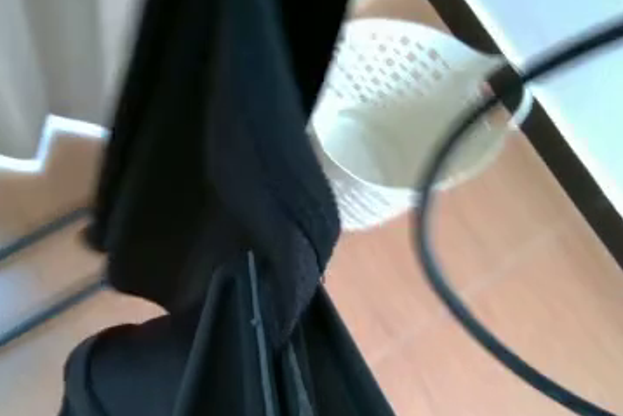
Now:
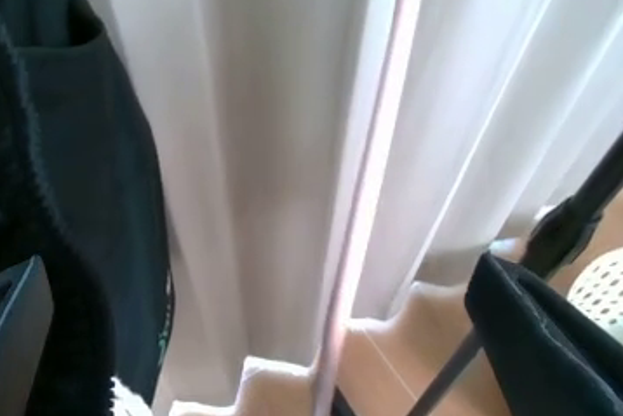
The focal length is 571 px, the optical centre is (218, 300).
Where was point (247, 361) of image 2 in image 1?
[51, 119]
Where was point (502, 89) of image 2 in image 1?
out of view
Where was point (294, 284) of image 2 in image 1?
[80, 25]
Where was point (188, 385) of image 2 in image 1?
out of view
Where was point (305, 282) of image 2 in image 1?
[89, 23]
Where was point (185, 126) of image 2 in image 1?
out of view
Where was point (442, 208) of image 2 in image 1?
out of view
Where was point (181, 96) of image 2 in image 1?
out of view
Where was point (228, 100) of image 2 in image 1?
out of view
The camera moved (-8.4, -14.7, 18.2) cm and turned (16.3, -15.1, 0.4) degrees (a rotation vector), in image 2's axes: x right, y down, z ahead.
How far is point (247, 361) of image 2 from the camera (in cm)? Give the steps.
Match in image 1: (51, 119)
Lens distortion: small
Corrected for the turn = (51, 119) rotated by (-16.3, 15.1, -0.4) degrees = (210, 292)
Parallax in y = 292 - 361 = -69 px
Pixels from centre = 292 - 300 = -8 px
Depth = (focal length * move down - pixels from centre * move ahead) / parallax = (571 * (-14.7) - (-8) * 18.2) / (-69) = (-8393.7 - (-145.6)) / (-69) = -8248.1 / (-69) = 119.5 cm
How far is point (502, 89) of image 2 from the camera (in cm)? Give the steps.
Match in image 1: out of view, so can't triangulate
Estimated depth: about 69.6 cm
